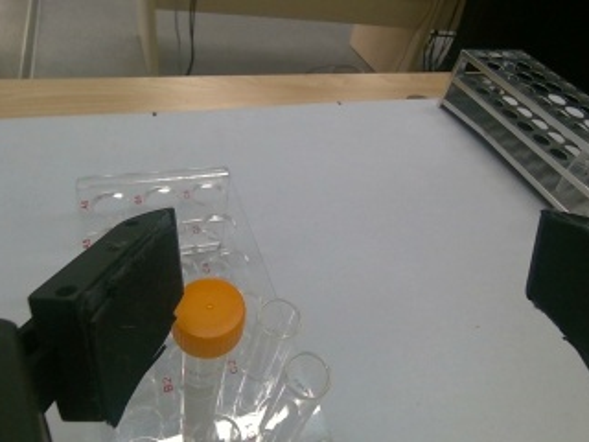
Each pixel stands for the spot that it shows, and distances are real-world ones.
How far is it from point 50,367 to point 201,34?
2.25m

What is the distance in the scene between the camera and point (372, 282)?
0.937 feet

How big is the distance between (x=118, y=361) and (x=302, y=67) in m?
2.09

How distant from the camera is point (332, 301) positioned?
268 mm

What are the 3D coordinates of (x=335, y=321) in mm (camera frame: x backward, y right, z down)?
(-258, 27, 65)

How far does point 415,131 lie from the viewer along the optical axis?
440mm

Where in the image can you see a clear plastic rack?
(151, 197)

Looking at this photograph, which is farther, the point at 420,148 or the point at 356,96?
the point at 356,96

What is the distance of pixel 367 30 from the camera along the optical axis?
85.06 inches

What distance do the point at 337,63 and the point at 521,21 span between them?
1.05 metres

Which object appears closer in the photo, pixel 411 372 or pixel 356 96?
pixel 411 372

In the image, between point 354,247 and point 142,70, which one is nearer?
point 354,247

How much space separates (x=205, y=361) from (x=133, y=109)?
0.35m

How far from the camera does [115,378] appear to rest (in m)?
0.07

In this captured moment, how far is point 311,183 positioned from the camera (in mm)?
348

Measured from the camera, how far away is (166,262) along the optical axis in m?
0.09

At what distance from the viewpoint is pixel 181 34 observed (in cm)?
153.4

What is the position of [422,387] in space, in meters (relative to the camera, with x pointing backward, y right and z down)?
(-0.237, 0.077, 0.101)
